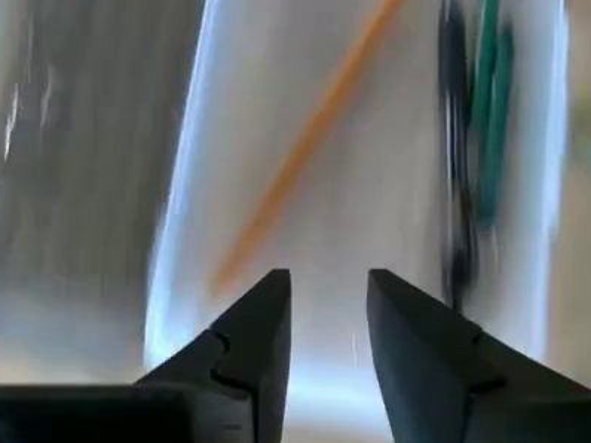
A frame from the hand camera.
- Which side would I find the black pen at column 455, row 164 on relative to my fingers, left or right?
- Right
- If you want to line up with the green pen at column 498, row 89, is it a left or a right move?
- Right
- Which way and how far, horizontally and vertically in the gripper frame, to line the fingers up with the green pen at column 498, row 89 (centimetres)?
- Right: 7.6 centimetres; up: 3.5 centimetres
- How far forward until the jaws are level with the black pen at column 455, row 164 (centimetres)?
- 9.8 centimetres
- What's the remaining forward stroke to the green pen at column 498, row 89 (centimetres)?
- 11.0 centimetres
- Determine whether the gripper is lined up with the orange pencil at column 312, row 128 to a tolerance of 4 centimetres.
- Yes
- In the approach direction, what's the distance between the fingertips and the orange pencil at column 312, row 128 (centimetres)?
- 11.8 centimetres
